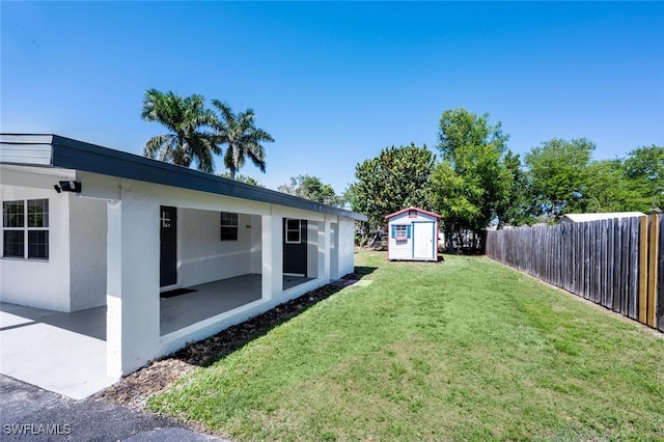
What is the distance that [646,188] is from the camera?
3108cm

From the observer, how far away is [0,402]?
290 centimetres

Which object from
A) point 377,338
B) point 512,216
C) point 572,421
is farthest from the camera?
point 512,216

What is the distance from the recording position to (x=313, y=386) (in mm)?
3240

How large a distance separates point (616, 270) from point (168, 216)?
10140 mm

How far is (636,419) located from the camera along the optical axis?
2670mm

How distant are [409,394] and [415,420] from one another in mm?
436

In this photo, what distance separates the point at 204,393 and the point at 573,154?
43.9 m

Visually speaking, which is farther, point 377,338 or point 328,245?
point 328,245

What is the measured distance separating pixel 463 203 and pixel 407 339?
60.9ft

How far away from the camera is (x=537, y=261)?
10742 millimetres

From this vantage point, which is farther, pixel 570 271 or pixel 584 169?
pixel 584 169

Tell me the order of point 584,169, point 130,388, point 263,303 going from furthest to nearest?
point 584,169, point 263,303, point 130,388

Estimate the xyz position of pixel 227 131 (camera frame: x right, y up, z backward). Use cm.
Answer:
(-845, 727, -2428)

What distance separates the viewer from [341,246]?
11.0 m

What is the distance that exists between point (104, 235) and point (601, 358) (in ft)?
28.1

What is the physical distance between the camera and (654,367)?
12.0 ft

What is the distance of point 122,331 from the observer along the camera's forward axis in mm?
3354

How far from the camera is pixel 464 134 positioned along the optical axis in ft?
80.3

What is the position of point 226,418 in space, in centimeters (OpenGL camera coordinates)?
(-94, -176, -267)

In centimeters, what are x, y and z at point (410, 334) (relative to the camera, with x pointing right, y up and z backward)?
(128, -185, -488)

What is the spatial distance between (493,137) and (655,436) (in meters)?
27.8

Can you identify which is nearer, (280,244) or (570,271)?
(280,244)
